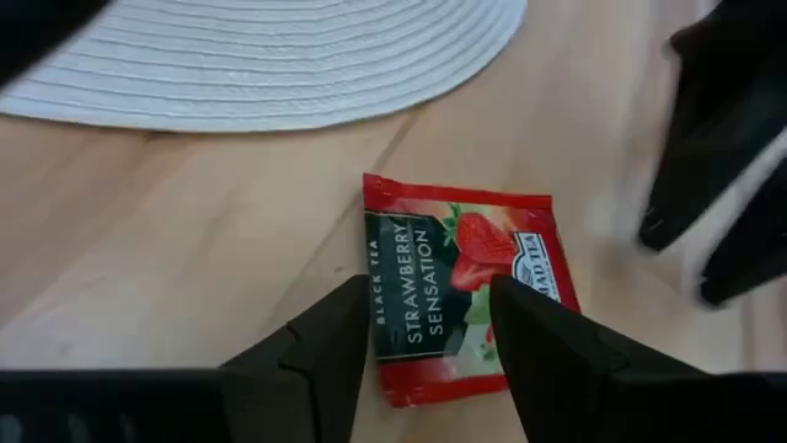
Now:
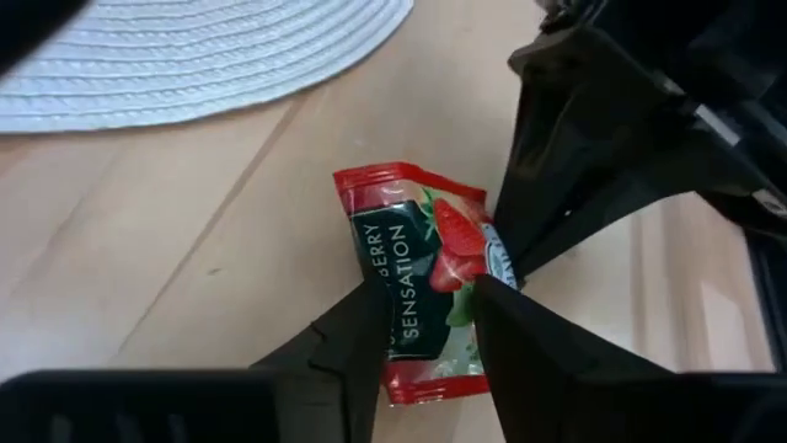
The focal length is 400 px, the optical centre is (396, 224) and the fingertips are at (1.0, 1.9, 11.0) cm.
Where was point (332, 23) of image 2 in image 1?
[446, 42]
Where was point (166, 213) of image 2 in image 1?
[301, 211]
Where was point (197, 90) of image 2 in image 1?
[328, 100]
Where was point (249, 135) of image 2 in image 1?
[370, 145]
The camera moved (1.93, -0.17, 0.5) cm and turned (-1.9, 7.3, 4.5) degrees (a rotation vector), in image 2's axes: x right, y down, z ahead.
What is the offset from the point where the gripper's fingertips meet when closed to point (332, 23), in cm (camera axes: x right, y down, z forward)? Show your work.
Match in image 1: (446, 42)
Lens distortion: small
Without the rotation = (446, 42) rotated by (1.9, -7.3, -4.5) degrees = (380, 25)
Shift in x = 380 - 332 = 48 px
Pixels from centre = 380 - 396 = -16 px
Depth = (focal length × move right - pixels from centre × move ahead) / shift = (400 × 1.93 - (-16) × 0.5) / 48 = (772 - (-8)) / 48 = 780 / 48 = 16.2 cm
Right of the camera = (x - centre x) × depth / focal length = (332 - 396) × 16.2 / 400 = -2.6 cm
Down from the camera = (y - centre y) × depth / focal length = (23 - 224) × 16.2 / 400 = -8.1 cm
From the fingertips = (right, down, depth) - fingertips = (-2.6, -8.1, 16.2) - (1.0, 1.9, 11.0) = (-3.6, -10.0, 5.2) cm
If I closed now, would that point be between the fingertips? no
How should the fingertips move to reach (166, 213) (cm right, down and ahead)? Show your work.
Match in image 1: (301, 211)
Lens distortion: small
Without the rotation = (301, 211) rotated by (1.9, -7.3, -4.5) degrees = (244, 207)
Shift in x = 244 - 166 = 78 px
Pixels from centre = 244 - 396 = -152 px
Depth = (focal length × move right - pixels from centre × move ahead) / shift = (400 × 1.93 - (-152) × 0.5) / 78 = (772 - (-76)) / 78 = 848 / 78 = 10.9 cm
Right of the camera = (x - centre x) × depth / focal length = (166 - 396) × 10.9 / 400 = -6.3 cm
Down from the camera = (y - centre y) × depth / focal length = (213 - 224) × 10.9 / 400 = -0.3 cm
From the fingertips = (right, down, depth) - fingertips = (-6.3, -0.3, 10.9) - (1.0, 1.9, 11.0) = (-7.3, -2.2, -0.1) cm
If I closed now, would that point be between the fingertips? no
